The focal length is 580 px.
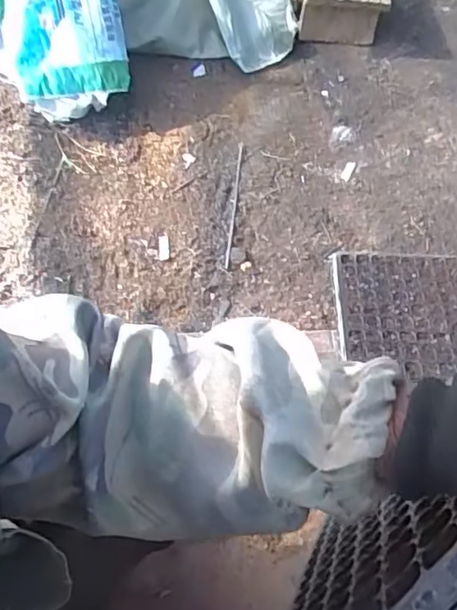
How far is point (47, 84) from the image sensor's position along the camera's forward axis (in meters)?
1.161

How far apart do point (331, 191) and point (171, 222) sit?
1.069ft

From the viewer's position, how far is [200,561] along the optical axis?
0.735 metres

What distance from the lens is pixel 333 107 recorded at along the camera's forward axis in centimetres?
130.8

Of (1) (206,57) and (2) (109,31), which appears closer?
(2) (109,31)

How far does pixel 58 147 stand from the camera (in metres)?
1.199

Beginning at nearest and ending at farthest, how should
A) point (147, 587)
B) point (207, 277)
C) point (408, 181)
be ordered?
point (147, 587), point (207, 277), point (408, 181)

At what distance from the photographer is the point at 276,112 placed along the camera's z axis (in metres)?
1.280

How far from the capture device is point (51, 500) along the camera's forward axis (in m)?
0.354

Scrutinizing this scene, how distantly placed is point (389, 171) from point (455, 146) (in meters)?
0.180

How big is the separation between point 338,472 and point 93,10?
1175 mm

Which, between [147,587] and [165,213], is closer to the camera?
[147,587]

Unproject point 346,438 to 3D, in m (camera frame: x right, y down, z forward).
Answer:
(0.054, 0.060, 0.263)

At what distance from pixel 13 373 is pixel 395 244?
884 millimetres

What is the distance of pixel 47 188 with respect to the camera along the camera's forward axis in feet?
3.698

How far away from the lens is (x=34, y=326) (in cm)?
36.5

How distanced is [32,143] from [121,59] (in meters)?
0.252

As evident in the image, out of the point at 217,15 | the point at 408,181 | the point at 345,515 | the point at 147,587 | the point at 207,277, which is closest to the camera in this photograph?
the point at 345,515

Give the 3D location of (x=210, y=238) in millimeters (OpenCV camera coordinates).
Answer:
(-32, -123, 1066)

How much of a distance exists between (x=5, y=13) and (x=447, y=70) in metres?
1.052

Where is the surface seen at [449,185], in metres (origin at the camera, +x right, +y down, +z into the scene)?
(0.451, -0.243, 1.156)

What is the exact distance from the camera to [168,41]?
133.7 cm

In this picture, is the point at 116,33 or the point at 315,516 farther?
the point at 116,33
